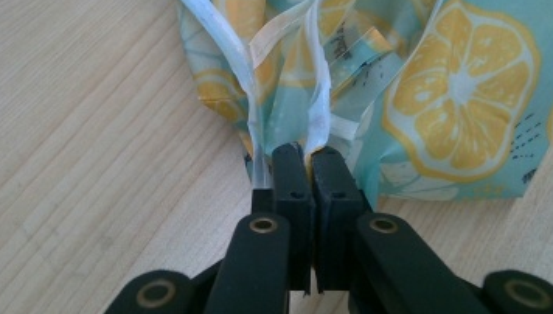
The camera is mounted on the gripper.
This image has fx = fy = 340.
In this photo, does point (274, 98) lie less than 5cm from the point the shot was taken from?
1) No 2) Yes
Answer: 1
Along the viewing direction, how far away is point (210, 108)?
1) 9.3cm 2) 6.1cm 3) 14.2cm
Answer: 3
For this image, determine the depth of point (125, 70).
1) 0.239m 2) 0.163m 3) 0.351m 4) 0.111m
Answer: 2
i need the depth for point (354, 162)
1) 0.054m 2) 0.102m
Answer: 2
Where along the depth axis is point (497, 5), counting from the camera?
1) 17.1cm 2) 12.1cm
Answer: 2
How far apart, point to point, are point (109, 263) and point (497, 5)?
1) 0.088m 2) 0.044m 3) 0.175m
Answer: 3
